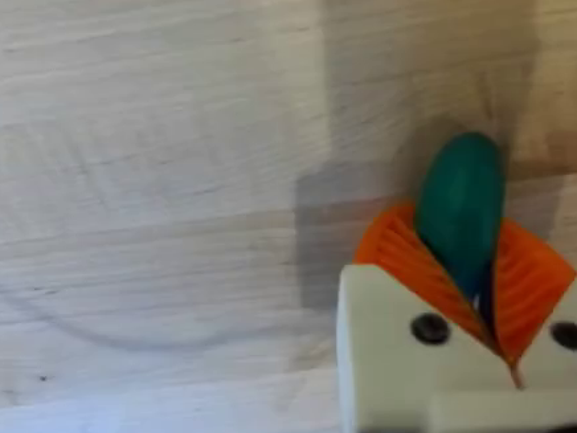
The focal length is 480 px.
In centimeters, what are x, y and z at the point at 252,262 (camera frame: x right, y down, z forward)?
(-1.3, 1.7, 18.0)

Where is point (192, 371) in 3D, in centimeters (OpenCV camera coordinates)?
(-4.0, 6.5, 20.5)

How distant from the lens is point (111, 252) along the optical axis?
178mm

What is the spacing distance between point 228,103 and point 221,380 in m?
0.120

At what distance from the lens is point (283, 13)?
0.453ft

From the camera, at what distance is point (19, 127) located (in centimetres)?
15.5

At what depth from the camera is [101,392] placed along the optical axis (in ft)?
0.691

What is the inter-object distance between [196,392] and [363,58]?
15.4 cm

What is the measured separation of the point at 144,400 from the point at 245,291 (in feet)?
0.240

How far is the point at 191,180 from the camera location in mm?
164

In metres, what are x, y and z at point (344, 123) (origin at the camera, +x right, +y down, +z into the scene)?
(0.018, -0.029, 0.153)

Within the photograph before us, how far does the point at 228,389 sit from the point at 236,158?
0.353 feet

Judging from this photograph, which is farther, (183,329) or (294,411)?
(294,411)

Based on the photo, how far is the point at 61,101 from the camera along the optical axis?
151 mm

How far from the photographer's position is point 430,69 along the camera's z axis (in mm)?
144

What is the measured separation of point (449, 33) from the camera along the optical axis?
0.139 meters

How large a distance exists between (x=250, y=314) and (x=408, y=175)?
8.2 centimetres

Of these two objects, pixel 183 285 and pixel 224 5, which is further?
pixel 183 285

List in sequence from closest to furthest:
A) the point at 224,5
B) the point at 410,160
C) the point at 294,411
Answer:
1. the point at 224,5
2. the point at 410,160
3. the point at 294,411

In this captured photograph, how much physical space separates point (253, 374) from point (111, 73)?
0.425 ft

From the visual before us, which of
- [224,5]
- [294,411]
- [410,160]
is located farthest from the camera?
[294,411]

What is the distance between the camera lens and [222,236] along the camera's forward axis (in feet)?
0.571

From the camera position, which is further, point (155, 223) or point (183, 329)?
point (183, 329)
